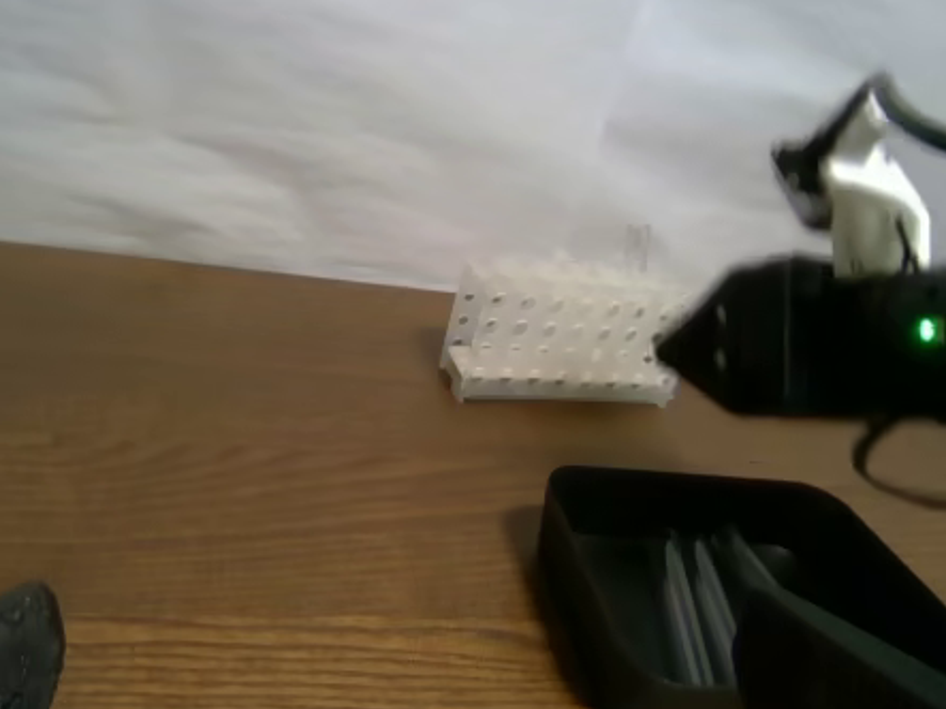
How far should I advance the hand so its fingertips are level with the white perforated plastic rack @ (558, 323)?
38.8 centimetres
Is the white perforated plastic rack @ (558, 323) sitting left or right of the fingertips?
Right
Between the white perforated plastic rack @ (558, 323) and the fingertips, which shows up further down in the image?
The fingertips
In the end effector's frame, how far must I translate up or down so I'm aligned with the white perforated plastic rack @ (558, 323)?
11.5 centimetres down
